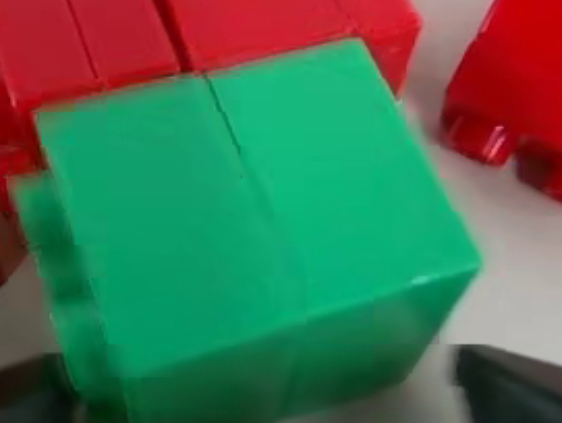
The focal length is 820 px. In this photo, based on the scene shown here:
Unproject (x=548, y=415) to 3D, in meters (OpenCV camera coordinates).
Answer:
(0.026, 0.020, 0.080)

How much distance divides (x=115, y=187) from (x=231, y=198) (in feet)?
0.040

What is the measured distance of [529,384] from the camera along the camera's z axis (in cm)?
8.7

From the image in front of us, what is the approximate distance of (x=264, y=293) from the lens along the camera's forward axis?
8.0 cm

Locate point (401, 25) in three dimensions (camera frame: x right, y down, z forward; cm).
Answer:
(1.4, -2.2, 10.3)

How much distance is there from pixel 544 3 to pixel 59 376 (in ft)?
0.260

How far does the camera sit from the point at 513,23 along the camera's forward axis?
116 mm

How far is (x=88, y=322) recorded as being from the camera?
3.21 inches

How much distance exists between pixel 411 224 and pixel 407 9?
0.104 ft

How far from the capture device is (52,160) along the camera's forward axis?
0.284ft

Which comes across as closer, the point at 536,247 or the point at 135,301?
the point at 135,301

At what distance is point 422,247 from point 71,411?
4.4cm

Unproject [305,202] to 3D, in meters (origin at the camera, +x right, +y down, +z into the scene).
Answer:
(0.002, -0.001, 0.087)

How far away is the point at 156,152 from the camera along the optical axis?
3.48 inches

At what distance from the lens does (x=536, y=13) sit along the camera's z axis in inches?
4.53

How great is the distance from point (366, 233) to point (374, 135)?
1.3 centimetres

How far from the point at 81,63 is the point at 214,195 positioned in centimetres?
2.3

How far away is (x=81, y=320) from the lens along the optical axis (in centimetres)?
8.2

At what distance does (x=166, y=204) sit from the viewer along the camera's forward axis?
0.278 ft
